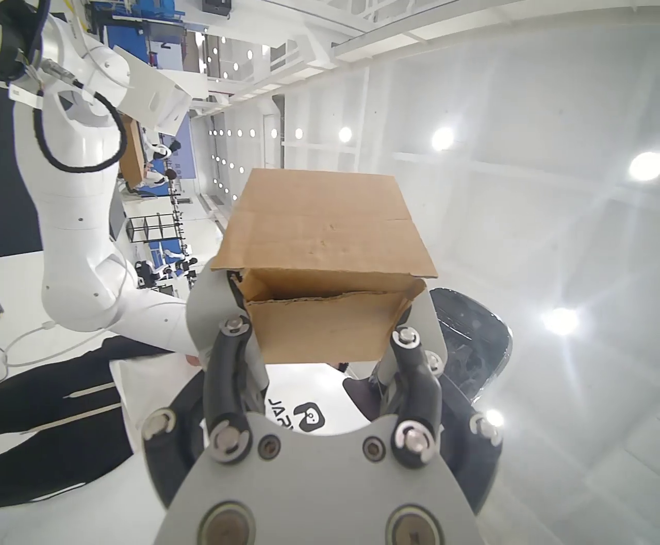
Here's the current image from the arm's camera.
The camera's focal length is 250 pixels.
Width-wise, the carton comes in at 87 millimeters.
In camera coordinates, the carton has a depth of 102 millimeters.
